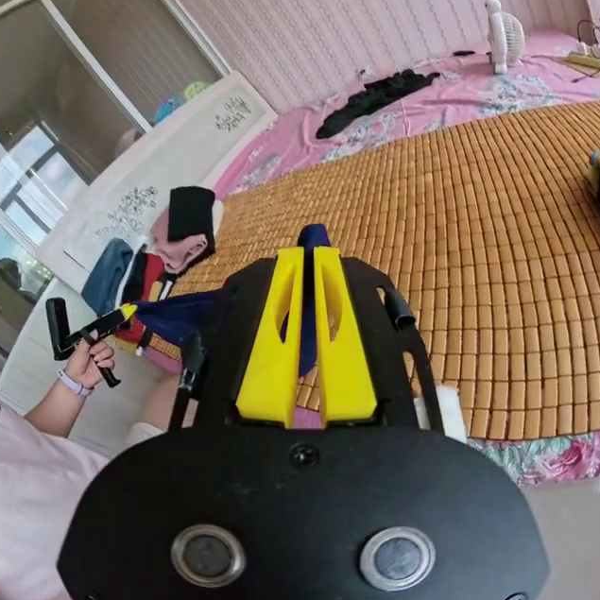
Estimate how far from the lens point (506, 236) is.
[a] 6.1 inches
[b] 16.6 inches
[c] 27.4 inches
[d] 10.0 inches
b

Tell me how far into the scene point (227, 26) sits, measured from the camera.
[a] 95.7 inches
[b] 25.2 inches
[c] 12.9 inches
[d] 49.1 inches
d

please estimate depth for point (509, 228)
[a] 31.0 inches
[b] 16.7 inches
b

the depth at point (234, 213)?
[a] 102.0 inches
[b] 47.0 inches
b

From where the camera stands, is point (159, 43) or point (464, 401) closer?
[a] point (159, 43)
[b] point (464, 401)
b

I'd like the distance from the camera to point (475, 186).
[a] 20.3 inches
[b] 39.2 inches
a

